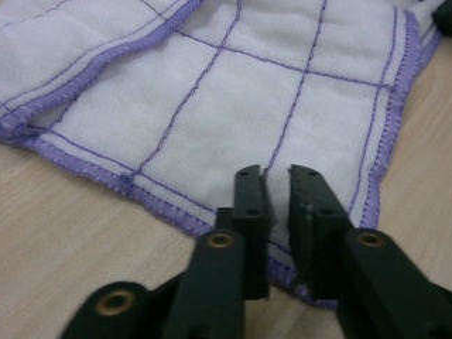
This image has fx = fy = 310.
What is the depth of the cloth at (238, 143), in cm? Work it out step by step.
Real size ≈ 15.9 cm
Edge pixels: (4, 143), (394, 143)
Size in pixels = 394 - 4 = 390 px
Depth = focal length * real size / size in pixels = 310 * 15.9 / 390 = 12.6 cm
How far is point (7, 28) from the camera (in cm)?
13.0
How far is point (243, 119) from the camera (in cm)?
13.3
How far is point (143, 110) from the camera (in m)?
0.134
